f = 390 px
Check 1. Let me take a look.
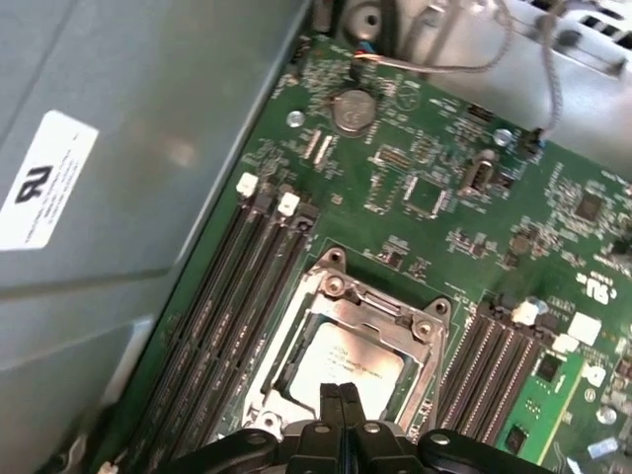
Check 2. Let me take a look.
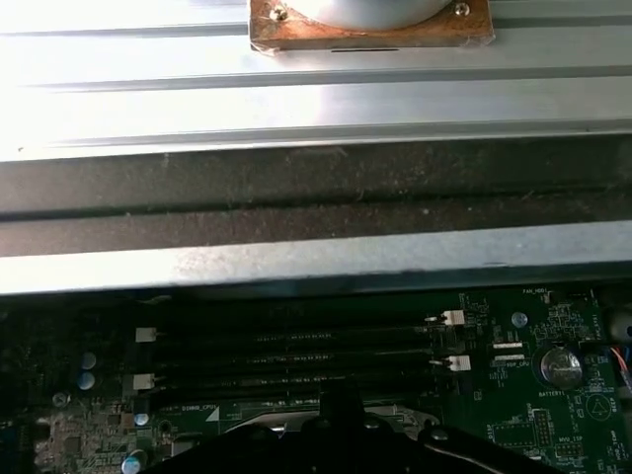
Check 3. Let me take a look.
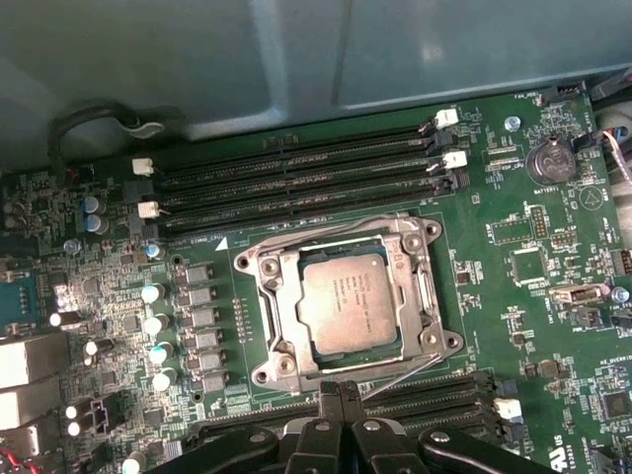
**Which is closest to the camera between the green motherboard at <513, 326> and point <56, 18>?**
Point <56, 18>.

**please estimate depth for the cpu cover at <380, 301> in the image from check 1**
Depth: 0.181 m.

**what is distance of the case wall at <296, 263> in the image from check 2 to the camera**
It's 0.053 m away.

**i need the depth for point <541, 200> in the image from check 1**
Around 0.188 m.

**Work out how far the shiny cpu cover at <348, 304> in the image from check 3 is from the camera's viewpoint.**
About 0.183 m.

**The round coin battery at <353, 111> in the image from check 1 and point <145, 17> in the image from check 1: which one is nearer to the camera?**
Closer: point <145, 17> in the image from check 1

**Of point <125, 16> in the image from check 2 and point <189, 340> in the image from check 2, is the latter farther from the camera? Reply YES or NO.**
NO.

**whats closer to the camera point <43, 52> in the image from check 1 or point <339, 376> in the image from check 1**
Closer: point <43, 52> in the image from check 1

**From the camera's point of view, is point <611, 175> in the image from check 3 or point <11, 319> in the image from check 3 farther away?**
Probably point <611, 175> in the image from check 3.

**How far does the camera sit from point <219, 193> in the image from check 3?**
Roughly 0.193 m.

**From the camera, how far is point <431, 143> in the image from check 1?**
I'd say 0.189 m.

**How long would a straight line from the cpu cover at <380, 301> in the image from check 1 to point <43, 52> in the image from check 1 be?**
My estimate is 0.150 m.

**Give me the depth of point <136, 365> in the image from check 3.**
Close to 0.187 m.

